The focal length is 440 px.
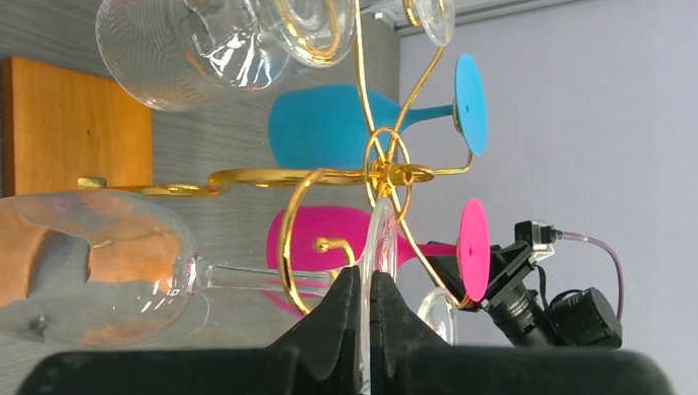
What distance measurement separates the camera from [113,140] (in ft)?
1.399

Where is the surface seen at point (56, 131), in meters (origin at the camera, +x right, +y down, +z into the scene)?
(-0.249, -0.056, 0.386)

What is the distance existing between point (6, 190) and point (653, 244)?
3.059ft

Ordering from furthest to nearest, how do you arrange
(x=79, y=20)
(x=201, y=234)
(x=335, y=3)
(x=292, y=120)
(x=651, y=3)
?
(x=651, y=3), (x=201, y=234), (x=79, y=20), (x=292, y=120), (x=335, y=3)

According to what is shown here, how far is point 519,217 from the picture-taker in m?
0.896

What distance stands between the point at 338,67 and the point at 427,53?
308 millimetres

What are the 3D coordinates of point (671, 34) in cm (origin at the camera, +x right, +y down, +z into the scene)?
(58.3, -29.6, 77.1)

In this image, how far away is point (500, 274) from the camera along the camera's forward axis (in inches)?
19.80

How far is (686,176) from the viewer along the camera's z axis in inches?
29.43

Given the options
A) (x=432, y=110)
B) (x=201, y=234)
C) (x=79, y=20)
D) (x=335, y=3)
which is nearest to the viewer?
(x=335, y=3)

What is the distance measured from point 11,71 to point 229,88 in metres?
0.270

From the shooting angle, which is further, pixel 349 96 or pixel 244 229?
pixel 244 229

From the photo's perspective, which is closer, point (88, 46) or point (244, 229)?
point (88, 46)

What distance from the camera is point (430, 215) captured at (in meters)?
0.996

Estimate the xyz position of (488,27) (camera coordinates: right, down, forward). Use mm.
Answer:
(303, -366, 948)

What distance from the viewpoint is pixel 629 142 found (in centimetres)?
79.8

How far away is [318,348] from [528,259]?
49.3 centimetres

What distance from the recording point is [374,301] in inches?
4.07

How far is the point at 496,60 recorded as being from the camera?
0.936 metres

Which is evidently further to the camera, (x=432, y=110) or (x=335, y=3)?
(x=432, y=110)

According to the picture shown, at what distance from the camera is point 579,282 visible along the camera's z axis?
832 millimetres

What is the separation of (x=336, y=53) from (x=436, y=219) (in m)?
0.831

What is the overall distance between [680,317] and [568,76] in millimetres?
495
